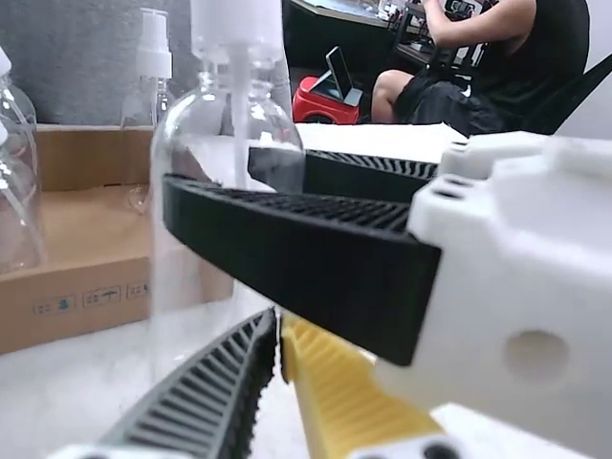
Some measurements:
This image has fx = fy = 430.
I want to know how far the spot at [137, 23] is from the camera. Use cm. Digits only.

44.0

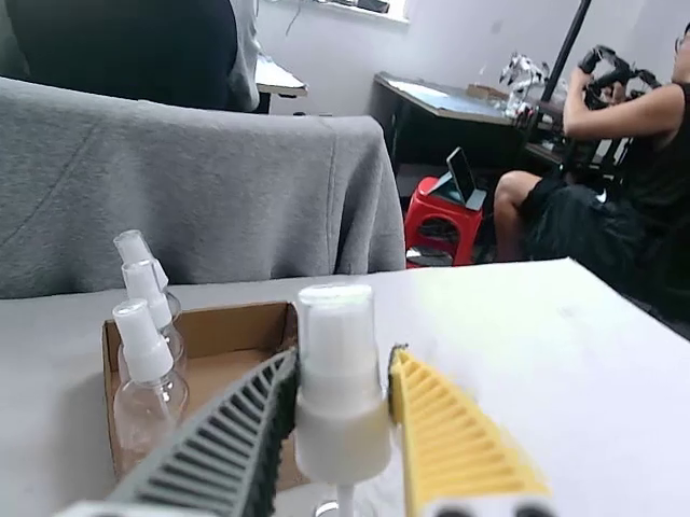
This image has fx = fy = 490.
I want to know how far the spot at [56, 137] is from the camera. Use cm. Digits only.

44.4

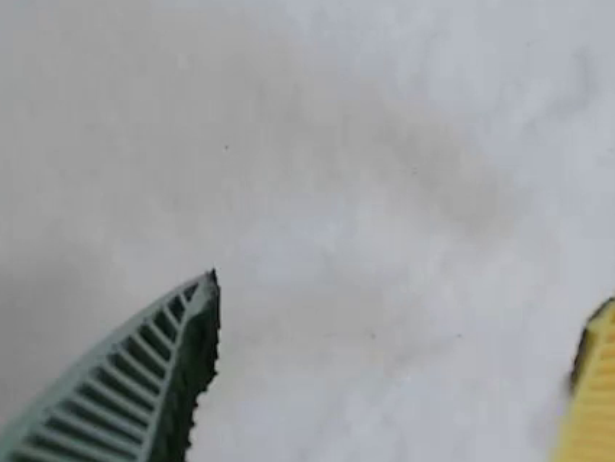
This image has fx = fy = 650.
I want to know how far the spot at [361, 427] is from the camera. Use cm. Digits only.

16.0

